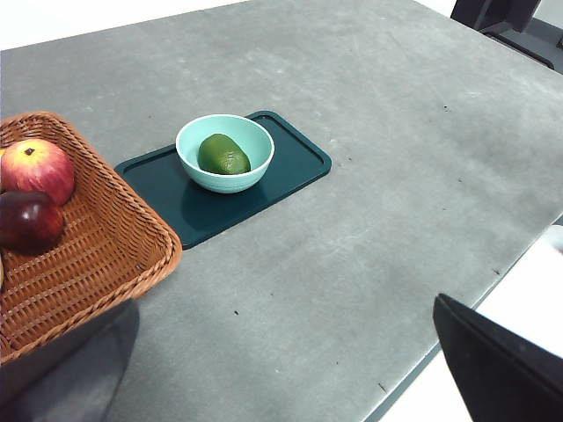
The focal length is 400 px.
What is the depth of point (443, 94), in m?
0.763
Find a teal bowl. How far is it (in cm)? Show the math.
Location: (217, 182)
Opposite edges: (178, 153), (273, 153)
Apparent size = 273 - 178 = 95 px
True size: about 11.9 cm
Depth = focal length * true size / apparent size = 400 * 11.9 / 95 = 50.1 cm
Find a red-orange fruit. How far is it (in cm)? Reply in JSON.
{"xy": [38, 170], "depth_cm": 41.4}
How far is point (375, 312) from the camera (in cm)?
43.5
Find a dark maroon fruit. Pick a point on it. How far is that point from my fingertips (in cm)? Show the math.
Where the fingertips would meet: pixel (291, 307), depth: about 12.3 cm
Dark maroon fruit: pixel (28, 221), depth: about 38.2 cm
Forward = object depth - fingertip depth = 38.2 - 12.3 = 25.9 cm
Right of the fingertips: about -24.8 cm
Down from the fingertips: about -2.0 cm
Total distance = sqrt(forward^2 + right^2 + down^2) = sqrt(25.9^2 + (-24.8)^2 + (-2.0)^2) = 35.9 cm
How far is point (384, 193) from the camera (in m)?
0.563
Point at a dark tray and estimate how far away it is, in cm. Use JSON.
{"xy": [290, 162], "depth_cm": 58.1}
